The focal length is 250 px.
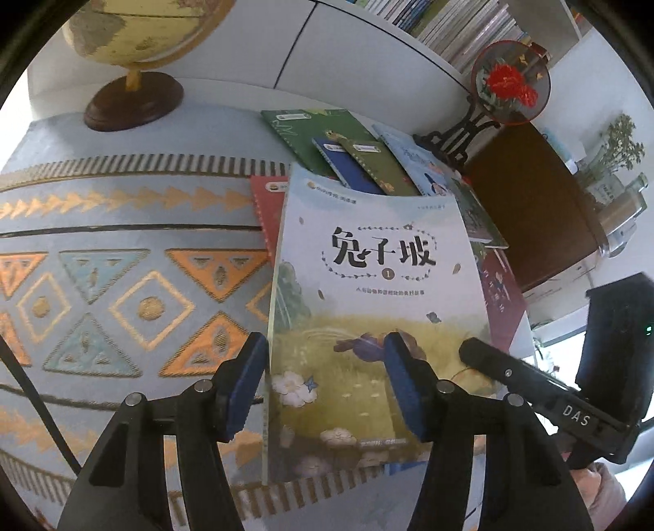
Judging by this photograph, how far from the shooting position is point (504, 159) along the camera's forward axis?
0.453 m

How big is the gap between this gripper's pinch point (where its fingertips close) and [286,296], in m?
0.035

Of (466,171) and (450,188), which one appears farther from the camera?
(466,171)

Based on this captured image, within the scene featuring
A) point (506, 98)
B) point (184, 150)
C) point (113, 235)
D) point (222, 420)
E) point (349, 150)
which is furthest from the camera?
point (506, 98)

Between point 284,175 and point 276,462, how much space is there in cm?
24.2

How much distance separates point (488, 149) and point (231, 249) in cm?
65.8

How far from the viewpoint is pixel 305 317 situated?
146 mm

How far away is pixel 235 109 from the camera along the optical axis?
0.261 metres

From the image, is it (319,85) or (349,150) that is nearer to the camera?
(349,150)

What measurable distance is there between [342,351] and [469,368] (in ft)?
0.315

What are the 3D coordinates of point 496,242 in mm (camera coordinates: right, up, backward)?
(325, 58, -395)

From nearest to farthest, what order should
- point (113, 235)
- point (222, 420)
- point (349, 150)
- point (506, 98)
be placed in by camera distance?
point (222, 420)
point (113, 235)
point (349, 150)
point (506, 98)

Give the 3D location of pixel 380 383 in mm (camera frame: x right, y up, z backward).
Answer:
(35, -70, -145)

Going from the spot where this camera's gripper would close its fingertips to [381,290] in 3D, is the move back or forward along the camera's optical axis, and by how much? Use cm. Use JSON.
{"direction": "forward", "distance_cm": 4.7}

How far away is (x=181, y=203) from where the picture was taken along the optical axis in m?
0.179

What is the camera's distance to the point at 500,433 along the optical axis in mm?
54

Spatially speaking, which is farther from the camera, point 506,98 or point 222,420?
point 506,98

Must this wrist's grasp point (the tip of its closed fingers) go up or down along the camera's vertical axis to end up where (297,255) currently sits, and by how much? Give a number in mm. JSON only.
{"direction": "up", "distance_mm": 46}

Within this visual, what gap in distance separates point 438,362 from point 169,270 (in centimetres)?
20.0

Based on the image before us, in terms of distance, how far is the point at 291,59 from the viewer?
0.937 ft

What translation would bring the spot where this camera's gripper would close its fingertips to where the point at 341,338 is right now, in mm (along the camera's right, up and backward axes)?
(11, -6, -20)

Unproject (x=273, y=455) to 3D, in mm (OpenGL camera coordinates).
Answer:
(-26, -92, -101)

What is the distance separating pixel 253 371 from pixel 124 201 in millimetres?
180

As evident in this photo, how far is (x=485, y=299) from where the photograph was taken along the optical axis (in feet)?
0.967

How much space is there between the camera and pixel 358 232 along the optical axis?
0.197m

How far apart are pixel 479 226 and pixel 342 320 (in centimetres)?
32.7

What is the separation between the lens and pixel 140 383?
115 mm
